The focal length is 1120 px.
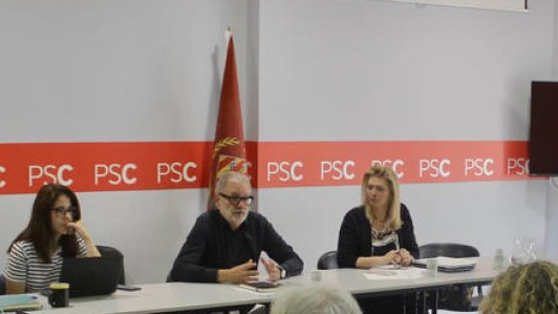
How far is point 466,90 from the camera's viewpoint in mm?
7839

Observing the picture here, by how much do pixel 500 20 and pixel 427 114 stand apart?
91 cm

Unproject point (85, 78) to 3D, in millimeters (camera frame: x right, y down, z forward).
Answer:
(-1097, -446, 6588)

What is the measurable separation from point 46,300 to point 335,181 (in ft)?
9.13

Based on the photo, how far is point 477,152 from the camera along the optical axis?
26.1 feet

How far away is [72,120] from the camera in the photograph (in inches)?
259

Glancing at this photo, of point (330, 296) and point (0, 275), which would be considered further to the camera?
point (0, 275)

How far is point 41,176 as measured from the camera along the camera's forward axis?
255 inches

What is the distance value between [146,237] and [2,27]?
1465mm

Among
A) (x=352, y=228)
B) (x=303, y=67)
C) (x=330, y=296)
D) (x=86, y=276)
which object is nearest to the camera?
(x=330, y=296)

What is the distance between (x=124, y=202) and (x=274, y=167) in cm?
96

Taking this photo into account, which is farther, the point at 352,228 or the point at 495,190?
the point at 495,190

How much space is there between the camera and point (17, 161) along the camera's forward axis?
642cm

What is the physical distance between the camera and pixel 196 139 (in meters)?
6.98

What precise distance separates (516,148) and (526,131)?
0.49 ft

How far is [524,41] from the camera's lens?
805 cm

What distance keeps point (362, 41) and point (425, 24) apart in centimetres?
53

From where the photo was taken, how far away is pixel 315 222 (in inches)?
286

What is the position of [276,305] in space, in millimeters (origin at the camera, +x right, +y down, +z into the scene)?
(-6, 337, 2557)

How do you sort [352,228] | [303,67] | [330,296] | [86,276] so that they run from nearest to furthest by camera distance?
[330,296] → [86,276] → [352,228] → [303,67]

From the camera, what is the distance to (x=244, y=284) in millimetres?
5388

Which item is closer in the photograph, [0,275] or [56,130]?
[0,275]

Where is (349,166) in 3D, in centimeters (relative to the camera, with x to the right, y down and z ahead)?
(47, 6, 739)
